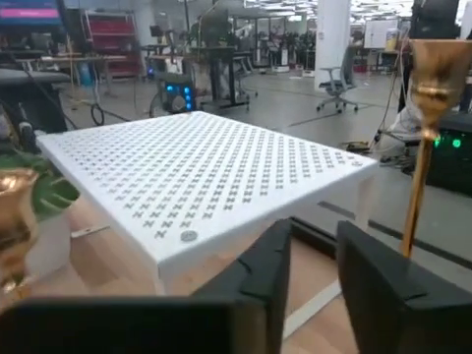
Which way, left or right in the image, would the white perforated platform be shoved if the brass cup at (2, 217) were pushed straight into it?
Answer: right
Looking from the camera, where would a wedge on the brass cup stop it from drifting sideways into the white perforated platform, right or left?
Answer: right
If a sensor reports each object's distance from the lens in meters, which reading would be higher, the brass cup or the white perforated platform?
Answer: the white perforated platform
